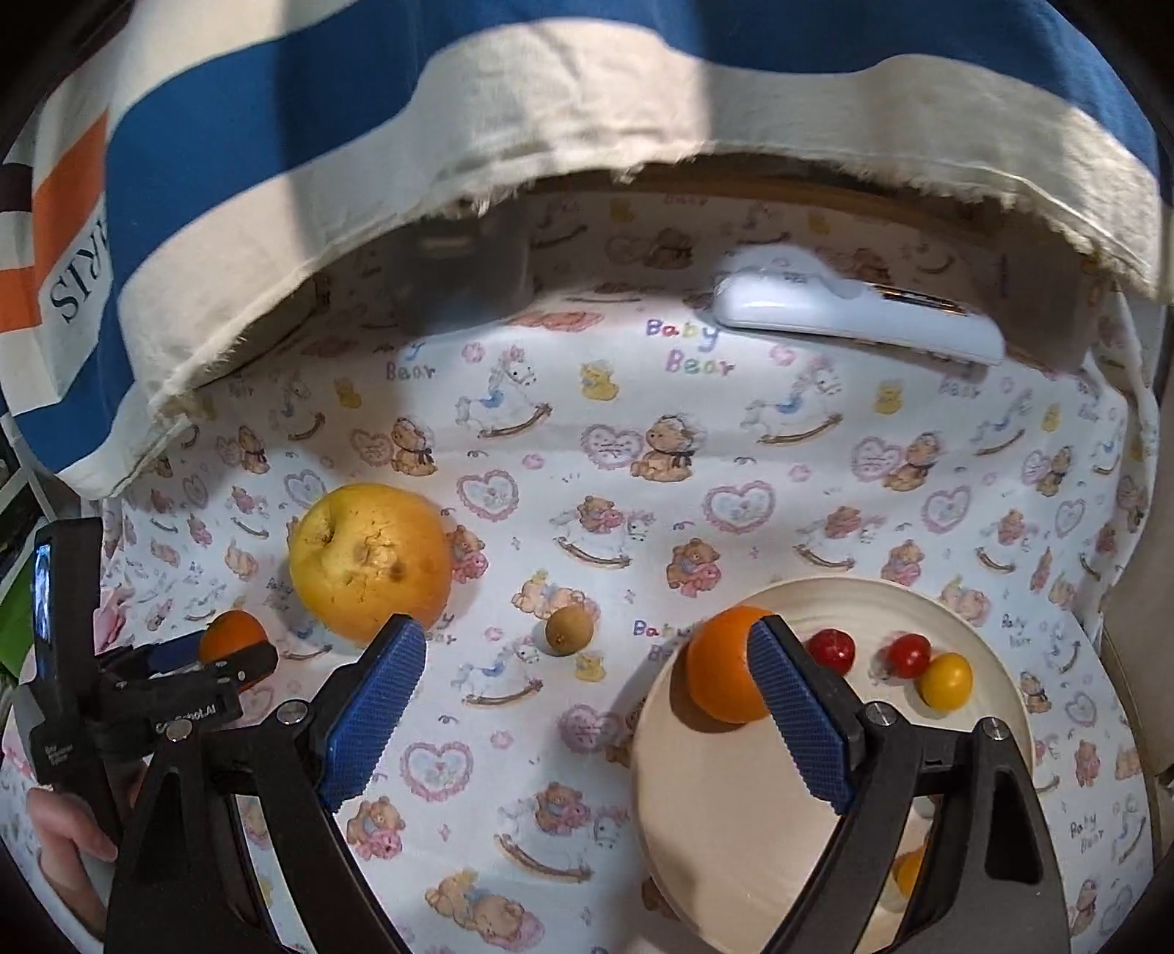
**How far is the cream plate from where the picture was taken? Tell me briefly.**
Maybe 14.2cm.

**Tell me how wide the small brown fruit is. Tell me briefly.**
The small brown fruit: about 2.6cm.

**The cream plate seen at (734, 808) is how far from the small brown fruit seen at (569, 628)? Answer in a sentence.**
I'd say 11.6cm.

